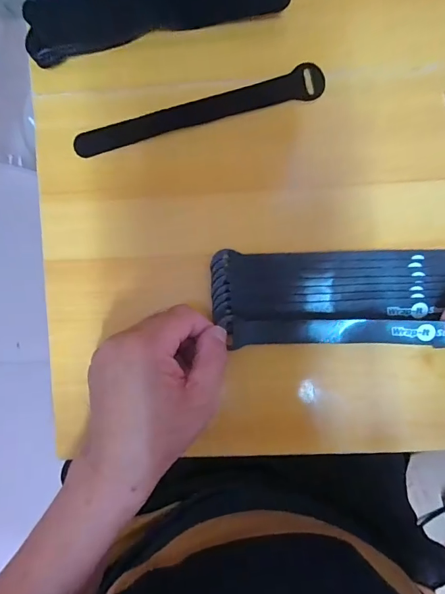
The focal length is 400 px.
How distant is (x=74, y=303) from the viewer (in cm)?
32.8

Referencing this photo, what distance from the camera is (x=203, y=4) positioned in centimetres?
29.8

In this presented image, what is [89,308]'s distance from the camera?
330mm

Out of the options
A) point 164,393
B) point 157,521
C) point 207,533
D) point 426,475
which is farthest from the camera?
point 426,475

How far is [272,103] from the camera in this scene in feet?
1.043

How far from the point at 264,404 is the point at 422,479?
1.314 ft

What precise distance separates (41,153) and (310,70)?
219 mm

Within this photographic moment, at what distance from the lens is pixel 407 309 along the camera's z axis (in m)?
0.313

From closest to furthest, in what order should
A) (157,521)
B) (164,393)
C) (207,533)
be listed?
(164,393)
(207,533)
(157,521)

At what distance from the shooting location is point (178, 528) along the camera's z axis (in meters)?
0.392

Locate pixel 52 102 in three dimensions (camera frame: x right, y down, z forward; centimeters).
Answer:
(-13.4, -15.4, 31.9)

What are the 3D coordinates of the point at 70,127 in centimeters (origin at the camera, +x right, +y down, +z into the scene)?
(-12.0, -13.5, 32.0)

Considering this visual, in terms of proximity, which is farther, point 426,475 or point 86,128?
point 426,475

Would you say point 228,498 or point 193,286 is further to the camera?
point 228,498

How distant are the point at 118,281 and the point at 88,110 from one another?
13.8 cm

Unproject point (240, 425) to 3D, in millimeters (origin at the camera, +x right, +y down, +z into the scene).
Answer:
(15, 105, 332)

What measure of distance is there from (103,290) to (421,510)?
550 mm

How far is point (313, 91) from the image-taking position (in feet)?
1.022

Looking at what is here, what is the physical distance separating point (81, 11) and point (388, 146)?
0.256 meters

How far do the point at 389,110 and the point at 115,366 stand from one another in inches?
11.06

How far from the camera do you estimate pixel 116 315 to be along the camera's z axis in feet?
1.102

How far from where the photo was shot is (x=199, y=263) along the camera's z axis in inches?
13.85

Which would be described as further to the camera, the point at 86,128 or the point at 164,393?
the point at 86,128
